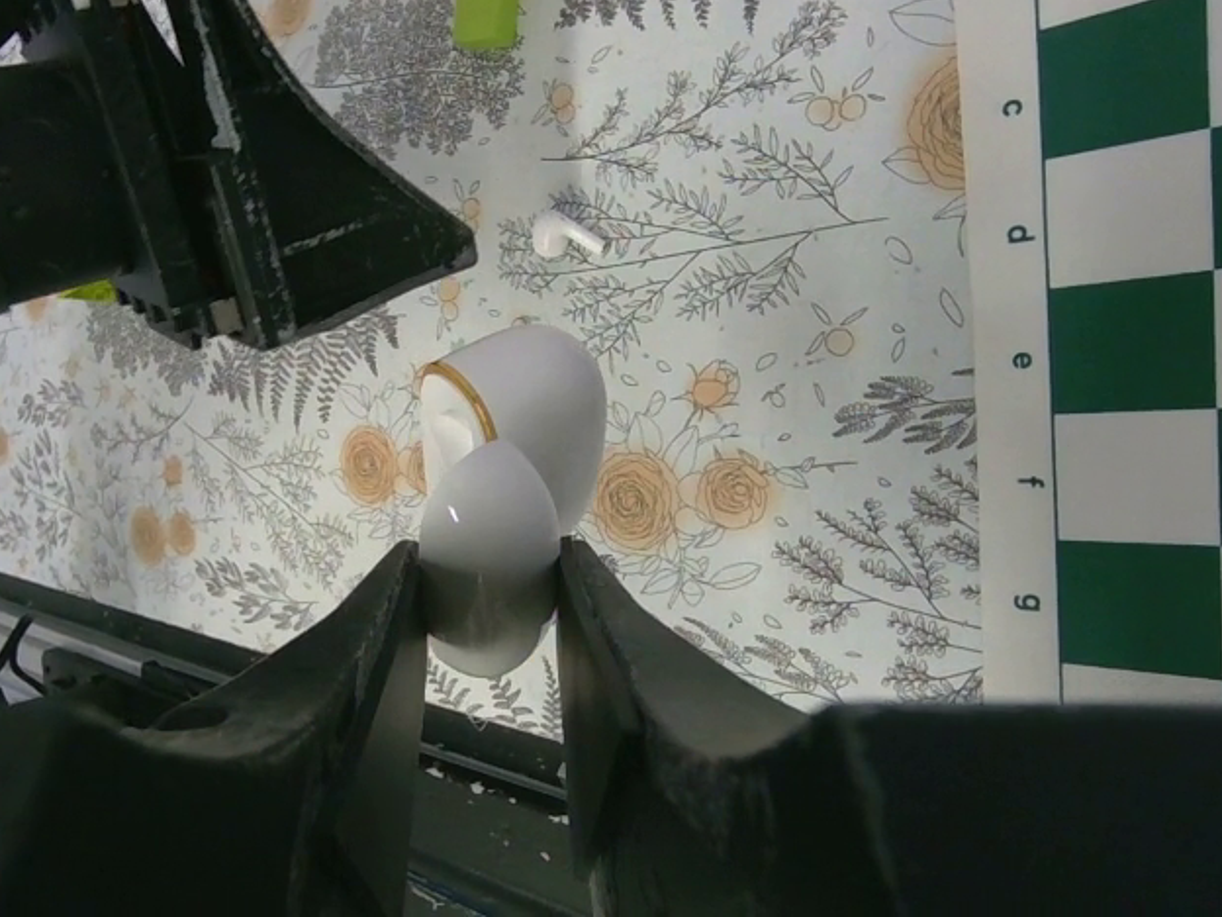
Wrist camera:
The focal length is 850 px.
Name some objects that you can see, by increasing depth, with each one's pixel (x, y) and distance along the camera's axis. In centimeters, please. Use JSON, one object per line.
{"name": "green block", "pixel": [1144, 343], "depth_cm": 23.3}
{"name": "white wireless earbud", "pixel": [553, 232], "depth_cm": 33.9}

